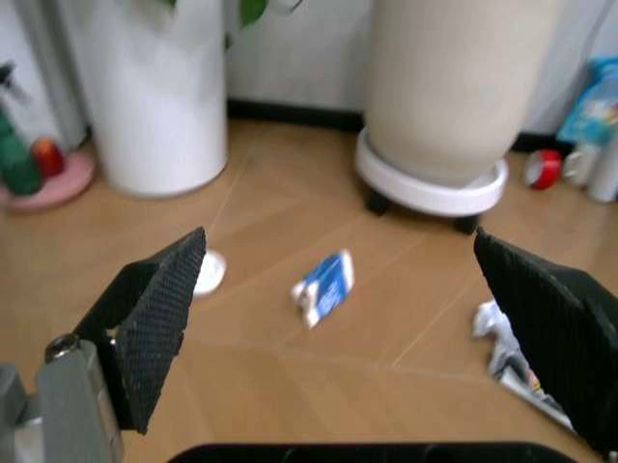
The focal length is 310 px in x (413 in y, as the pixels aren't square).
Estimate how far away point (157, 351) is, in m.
0.081
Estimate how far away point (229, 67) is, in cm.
117.5
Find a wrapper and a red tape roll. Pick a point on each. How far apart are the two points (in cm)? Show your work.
Wrapper: at (323, 284), depth ≈ 57.3 cm
Red tape roll: at (546, 169), depth ≈ 92.4 cm
Difference across the image ≈ 72.5 cm
Depth difference = 92.4 - 57.3 = 35.1 cm
Total distance = √(difference across the image² + depth difference²) = √(72.5² + 35.1²) = 80.5 cm
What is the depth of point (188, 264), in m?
0.100
